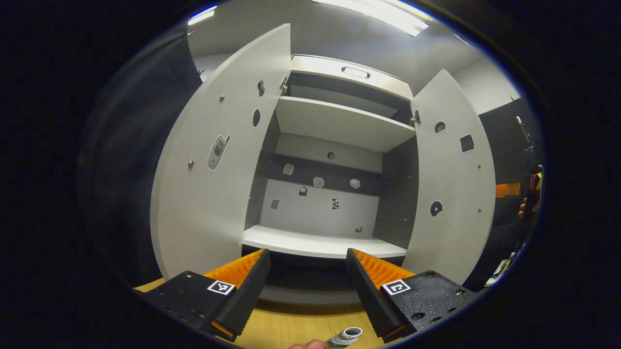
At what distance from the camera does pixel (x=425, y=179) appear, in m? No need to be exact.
About 0.35 meters
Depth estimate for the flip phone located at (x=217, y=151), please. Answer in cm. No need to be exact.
About 17 centimeters
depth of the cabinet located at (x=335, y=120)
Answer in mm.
About 482 millimeters
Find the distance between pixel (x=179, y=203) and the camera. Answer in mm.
About 108 millimeters
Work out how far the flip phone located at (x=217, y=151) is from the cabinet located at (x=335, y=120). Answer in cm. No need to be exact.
About 41 centimeters
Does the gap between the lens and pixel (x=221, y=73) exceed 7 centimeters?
Yes
